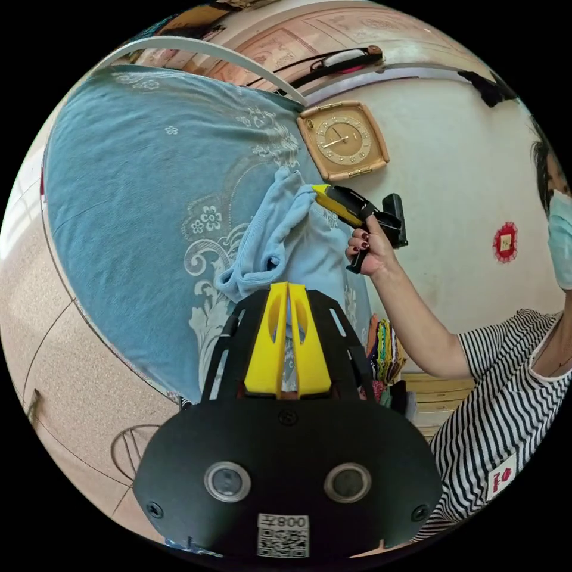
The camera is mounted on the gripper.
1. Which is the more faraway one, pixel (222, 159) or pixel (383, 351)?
Pixel (383, 351).
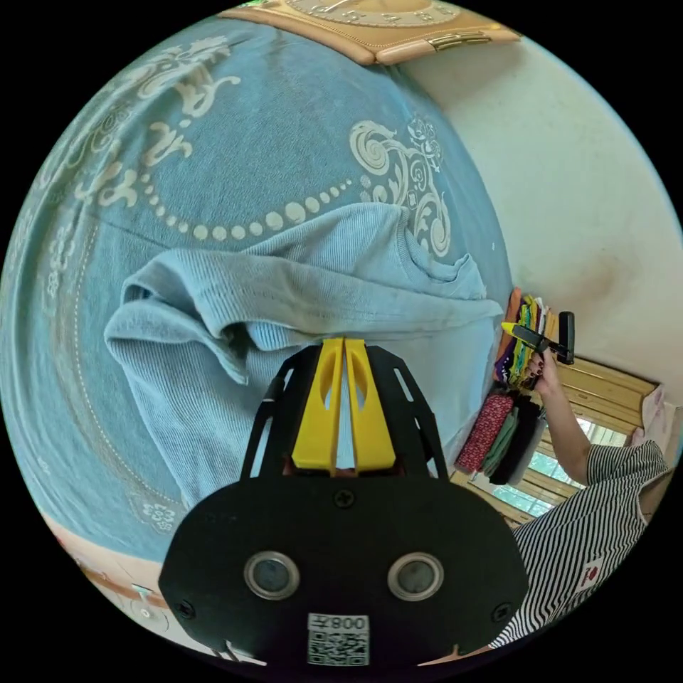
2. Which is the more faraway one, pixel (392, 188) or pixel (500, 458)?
Pixel (500, 458).
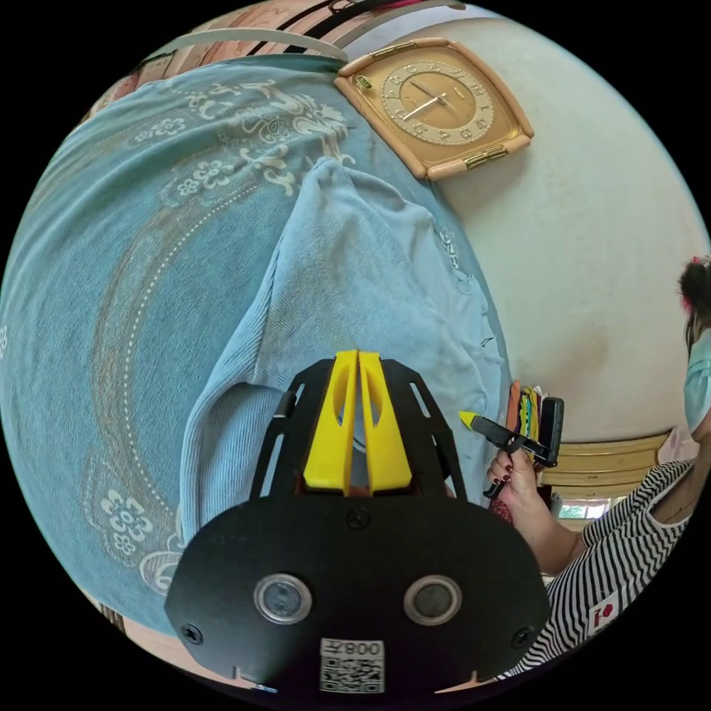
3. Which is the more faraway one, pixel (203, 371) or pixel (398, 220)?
Pixel (398, 220).
